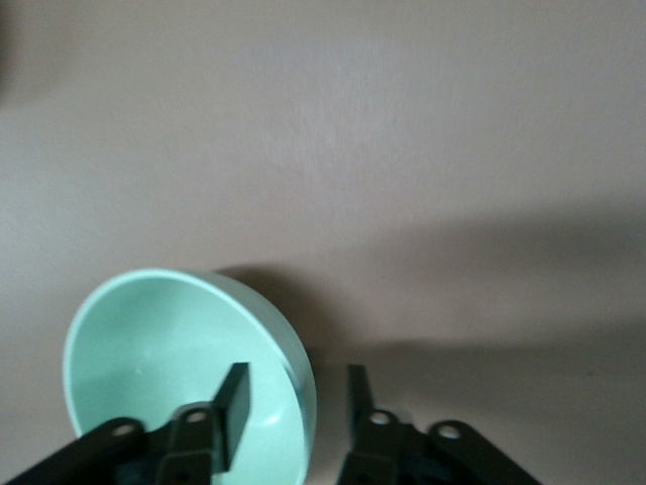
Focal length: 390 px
### Estimate the camera's range to the surface at (389, 360).
0.205 m

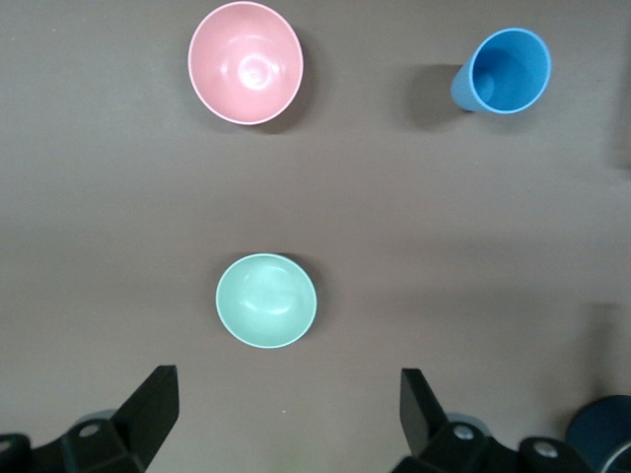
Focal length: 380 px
### Estimate the camera's range to the surface at (420, 430).
0.119 m

